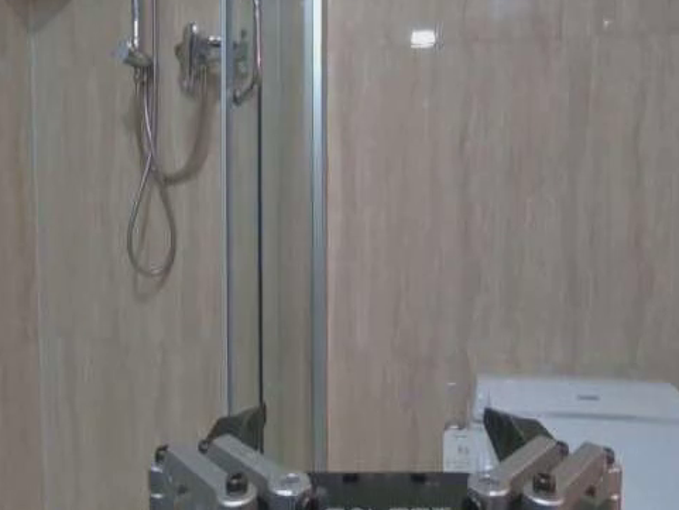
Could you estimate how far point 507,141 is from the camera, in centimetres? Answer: 113 centimetres.
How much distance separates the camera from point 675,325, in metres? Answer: 1.05 metres.
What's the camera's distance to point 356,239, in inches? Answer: 47 inches.
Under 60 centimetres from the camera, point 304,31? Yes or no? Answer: No.
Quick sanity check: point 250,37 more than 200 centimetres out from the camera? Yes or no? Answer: No.
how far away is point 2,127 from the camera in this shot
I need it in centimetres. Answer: 129 centimetres.
